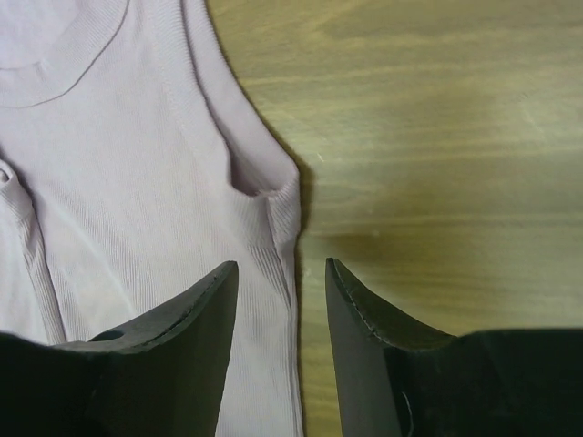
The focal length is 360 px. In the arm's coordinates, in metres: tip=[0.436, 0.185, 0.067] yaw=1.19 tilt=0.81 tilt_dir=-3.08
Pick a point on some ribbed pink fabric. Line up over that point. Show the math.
Ribbed pink fabric: at (144, 177)
Spot straight below the gripper: (312, 248)
Error right in the image ≈ -0.105 m
Error up in the image ≈ 0.036 m
Image right, in the arm's axes = (cos(yaw), sin(yaw)) = (cos(1.19), sin(1.19)) = (0.372, 0.928)
Image up, in the arm's axes = (-sin(yaw), cos(yaw)) = (-0.928, 0.372)
Move = error right · image right + error up · image up = -0.105 · (0.372, 0.928) + 0.036 · (-0.928, 0.372) = (-0.072, -0.084) m
Target = tip + move = (0.436, 0.185) + (-0.072, -0.084) = (0.364, 0.101) m
Length of the move = √((-0.072)² + (-0.084)²) = 0.111 m
Already lined up (within 0.02 m)? 0.111 ≥ 0.02, so no
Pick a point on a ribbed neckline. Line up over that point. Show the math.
Ribbed neckline: at (39, 82)
Spot straight below the gripper: (312, 248)
Error right in the image ≈ -0.188 m
Error up in the image ≈ 0.098 m
Image right, in the arm's axes = (cos(yaw), sin(yaw)) = (cos(1.19), sin(1.19)) = (0.372, 0.928)
Image up, in the arm's axes = (-sin(yaw), cos(yaw)) = (-0.928, 0.372)
Move = error right · image right + error up · image up = -0.188 · (0.372, 0.928) + 0.098 · (-0.928, 0.372) = (-0.161, -0.138) m
Target = tip + move = (0.436, 0.185) + (-0.161, -0.138) = (0.275, 0.047) m
Length of the move = √((-0.161)² + (-0.138)²) = 0.212 m
Already lined up (within 0.02 m)? 0.212 ≥ 0.02, so no
